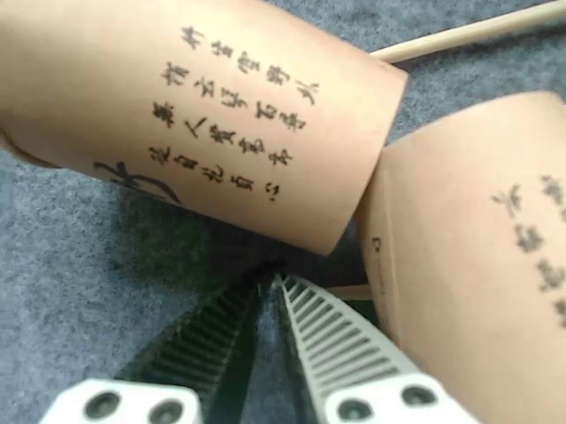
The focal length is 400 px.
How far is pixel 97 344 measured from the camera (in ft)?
0.47

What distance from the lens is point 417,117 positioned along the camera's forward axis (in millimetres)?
135

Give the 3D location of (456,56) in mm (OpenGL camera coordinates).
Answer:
(58, 52, -134)

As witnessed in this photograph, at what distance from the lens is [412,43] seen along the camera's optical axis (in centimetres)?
13.2

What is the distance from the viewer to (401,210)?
8.3 centimetres

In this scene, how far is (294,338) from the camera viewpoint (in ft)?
0.31

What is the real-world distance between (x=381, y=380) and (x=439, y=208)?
3.4 centimetres

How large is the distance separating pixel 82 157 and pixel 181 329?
4.5cm

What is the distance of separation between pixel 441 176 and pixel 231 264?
0.08 meters

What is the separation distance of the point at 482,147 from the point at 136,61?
69mm

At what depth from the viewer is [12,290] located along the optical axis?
0.496ft

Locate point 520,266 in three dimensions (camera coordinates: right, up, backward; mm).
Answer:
(41, -10, -69)

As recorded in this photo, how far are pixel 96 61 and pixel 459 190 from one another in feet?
0.24

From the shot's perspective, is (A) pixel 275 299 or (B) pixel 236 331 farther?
(A) pixel 275 299

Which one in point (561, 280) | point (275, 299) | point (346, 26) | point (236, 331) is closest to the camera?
point (561, 280)

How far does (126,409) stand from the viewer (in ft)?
0.22

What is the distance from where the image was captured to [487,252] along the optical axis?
72 millimetres

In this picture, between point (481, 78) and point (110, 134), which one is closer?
point (110, 134)

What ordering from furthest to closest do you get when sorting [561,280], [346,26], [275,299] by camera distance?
1. [346,26]
2. [275,299]
3. [561,280]

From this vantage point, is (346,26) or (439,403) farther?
(346,26)

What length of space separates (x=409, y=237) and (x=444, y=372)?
26mm

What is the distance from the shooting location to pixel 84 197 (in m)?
0.15

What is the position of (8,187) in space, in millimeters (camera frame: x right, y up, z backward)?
(-107, 9, -156)
